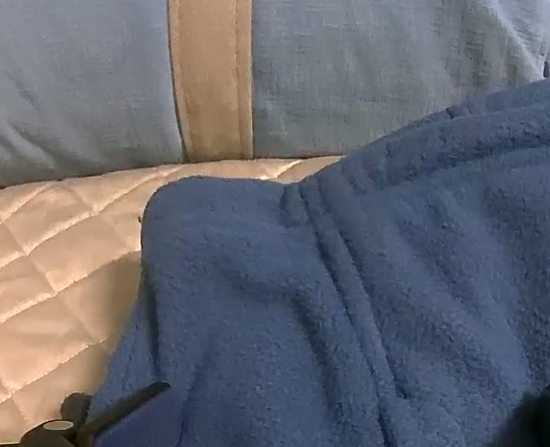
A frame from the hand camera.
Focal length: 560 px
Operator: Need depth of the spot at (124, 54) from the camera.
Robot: Close to 252 millimeters.
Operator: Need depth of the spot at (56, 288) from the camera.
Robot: Close to 234 millimeters.
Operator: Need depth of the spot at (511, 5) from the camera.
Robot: Close to 239 millimeters.
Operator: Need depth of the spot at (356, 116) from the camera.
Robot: Close to 271 millimeters.
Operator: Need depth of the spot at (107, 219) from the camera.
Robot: Close to 270 millimeters.
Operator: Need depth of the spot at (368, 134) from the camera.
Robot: Close to 277 millimeters.
